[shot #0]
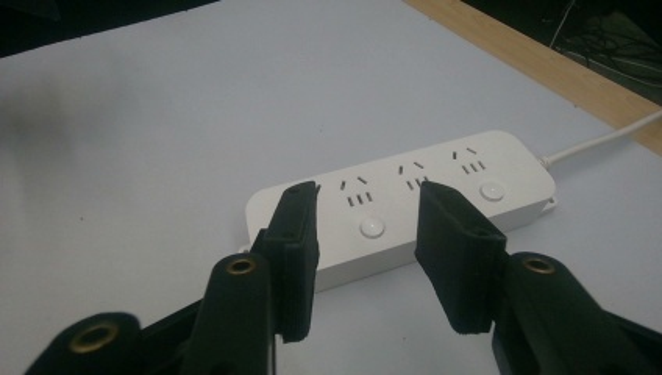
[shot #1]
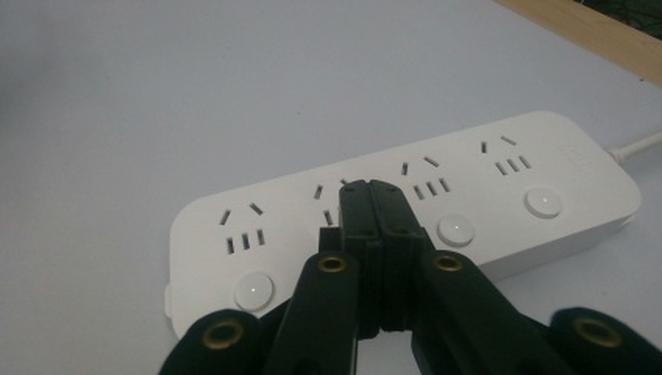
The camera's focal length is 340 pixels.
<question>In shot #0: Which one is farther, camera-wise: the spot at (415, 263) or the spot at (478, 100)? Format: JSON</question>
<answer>{"result": "spot at (478, 100)"}</answer>
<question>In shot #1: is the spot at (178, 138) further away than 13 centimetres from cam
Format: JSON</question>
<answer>{"result": true}</answer>
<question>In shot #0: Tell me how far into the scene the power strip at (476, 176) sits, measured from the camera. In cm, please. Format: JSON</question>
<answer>{"result_cm": 22.9}</answer>
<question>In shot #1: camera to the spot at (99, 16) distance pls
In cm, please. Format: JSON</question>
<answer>{"result_cm": 31.4}</answer>
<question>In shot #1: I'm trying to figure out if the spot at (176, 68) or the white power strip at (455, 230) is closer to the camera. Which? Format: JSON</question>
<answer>{"result": "white power strip at (455, 230)"}</answer>
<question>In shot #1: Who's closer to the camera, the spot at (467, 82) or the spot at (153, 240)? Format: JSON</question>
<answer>{"result": "spot at (153, 240)"}</answer>
